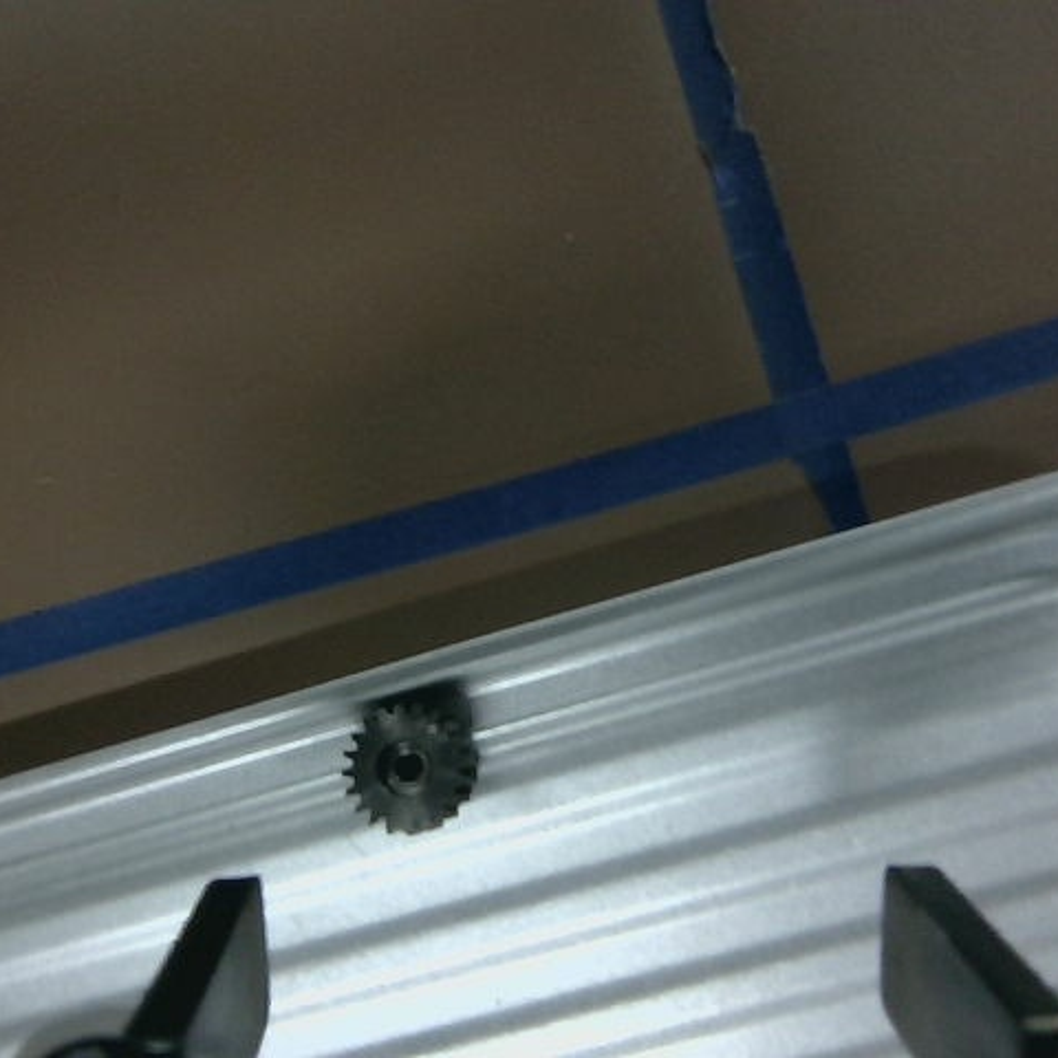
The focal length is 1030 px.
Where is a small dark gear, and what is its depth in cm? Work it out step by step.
Location: (411, 772)
Edges: (355, 741), (467, 797)
Size in the image = √((467 - 355)² + (797 - 741)²) = 125 px
Real size ≈ 2.1 cm
Depth = focal length · real size / size in the image = 1030 · 2.1 / 125 = 17.3 cm
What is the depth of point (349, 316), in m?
0.187
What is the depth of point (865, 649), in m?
0.174
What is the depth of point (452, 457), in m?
0.184
